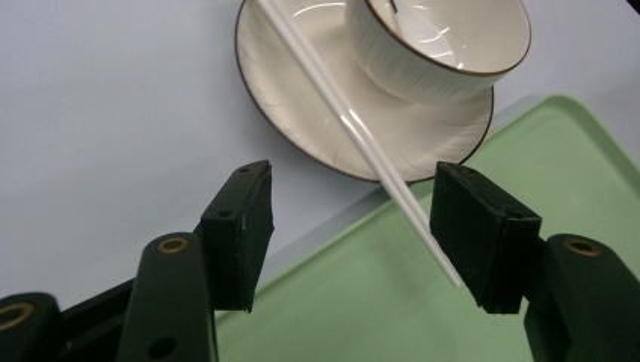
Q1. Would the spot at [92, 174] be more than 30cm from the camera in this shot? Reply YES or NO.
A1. NO

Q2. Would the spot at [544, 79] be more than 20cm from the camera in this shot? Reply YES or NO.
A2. YES

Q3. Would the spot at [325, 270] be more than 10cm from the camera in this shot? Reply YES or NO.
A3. YES

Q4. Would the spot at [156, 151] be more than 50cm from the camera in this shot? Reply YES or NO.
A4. NO

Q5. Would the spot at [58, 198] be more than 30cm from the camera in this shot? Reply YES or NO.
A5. NO

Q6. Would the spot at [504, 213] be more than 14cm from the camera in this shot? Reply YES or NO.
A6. NO

